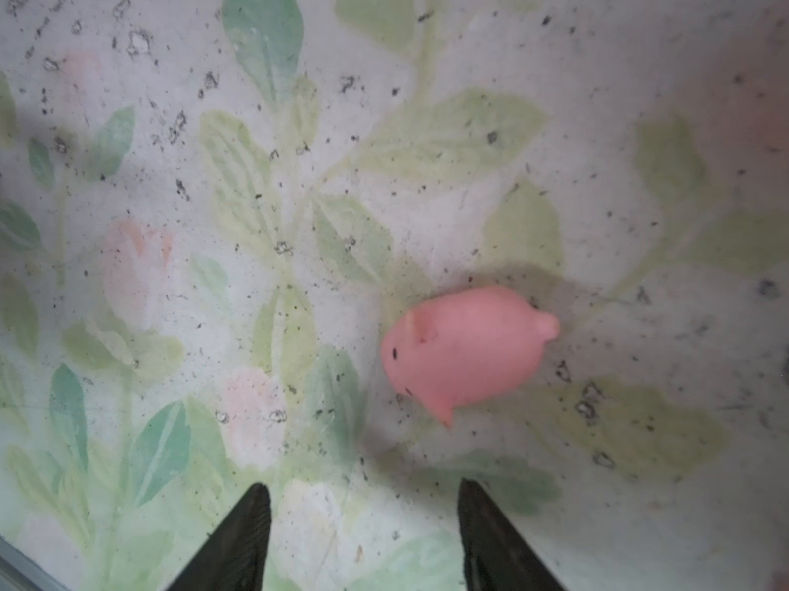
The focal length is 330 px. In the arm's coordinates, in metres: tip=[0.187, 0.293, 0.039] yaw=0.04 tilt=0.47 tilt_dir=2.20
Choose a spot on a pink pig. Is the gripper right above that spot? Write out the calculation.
Pink pig: pixel (469, 351)
Going straight down, the gripper lands at: (381, 449)
Offset right in the image ≈ 0.029 m
Offset up in the image ≈ 0.040 m
Image right, in the arm's axes = (cos(yaw), sin(yaw)) = (cos(0.04), sin(0.04)) = (0.999, 0.040)
Image up, in the arm's axes = (-sin(yaw), cos(yaw)) = (-0.040, 0.999)
Move = offset right * image right + offset up * image up = 0.029 * (0.999, 0.040) + 0.040 * (-0.040, 0.999) = (0.027, 0.041) m
New position = tip + move = (0.187, 0.293) + (0.027, 0.041) = (0.214, 0.334) m
Length of the move = sqrt(0.027^2 + 0.041^2) = 0.049 m
Lined up (within 0.02 m)? 0.049 >= 0.02, so no
